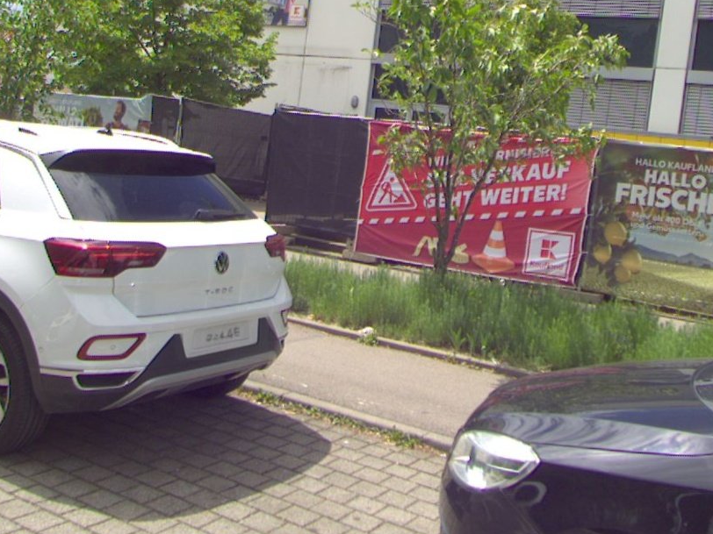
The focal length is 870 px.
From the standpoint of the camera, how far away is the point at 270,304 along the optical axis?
4.79m

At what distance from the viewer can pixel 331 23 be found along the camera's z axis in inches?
926

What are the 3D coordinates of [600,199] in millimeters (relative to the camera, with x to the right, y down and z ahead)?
(3223, -874, 11554)

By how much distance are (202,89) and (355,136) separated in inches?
280

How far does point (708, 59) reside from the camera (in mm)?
19267

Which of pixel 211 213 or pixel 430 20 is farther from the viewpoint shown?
pixel 430 20

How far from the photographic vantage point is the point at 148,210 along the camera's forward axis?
413cm

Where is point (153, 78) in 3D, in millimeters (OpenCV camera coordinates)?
(-4670, -4152, 19487)

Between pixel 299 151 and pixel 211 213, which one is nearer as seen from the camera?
pixel 211 213

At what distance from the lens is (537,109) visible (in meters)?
8.32

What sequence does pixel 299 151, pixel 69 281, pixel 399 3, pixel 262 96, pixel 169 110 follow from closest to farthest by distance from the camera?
pixel 69 281 → pixel 399 3 → pixel 299 151 → pixel 169 110 → pixel 262 96

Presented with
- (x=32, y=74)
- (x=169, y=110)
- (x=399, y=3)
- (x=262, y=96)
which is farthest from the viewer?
(x=262, y=96)

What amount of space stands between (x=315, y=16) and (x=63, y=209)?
20.7 metres

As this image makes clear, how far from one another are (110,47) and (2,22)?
19.9ft

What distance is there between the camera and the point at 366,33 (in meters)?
23.1

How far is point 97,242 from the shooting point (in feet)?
13.0

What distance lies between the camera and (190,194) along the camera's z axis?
519 cm

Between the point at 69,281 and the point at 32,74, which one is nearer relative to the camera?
the point at 69,281

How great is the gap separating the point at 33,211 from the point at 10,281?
0.34 meters

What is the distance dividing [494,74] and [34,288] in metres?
4.43

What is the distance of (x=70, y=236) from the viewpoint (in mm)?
3949

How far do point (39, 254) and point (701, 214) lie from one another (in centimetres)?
903

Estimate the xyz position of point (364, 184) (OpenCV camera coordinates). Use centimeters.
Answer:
(12, -124, 1337)
